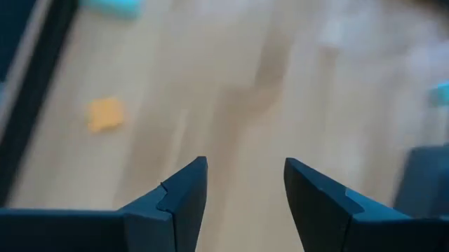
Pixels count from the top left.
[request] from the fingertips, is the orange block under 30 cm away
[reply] Yes.
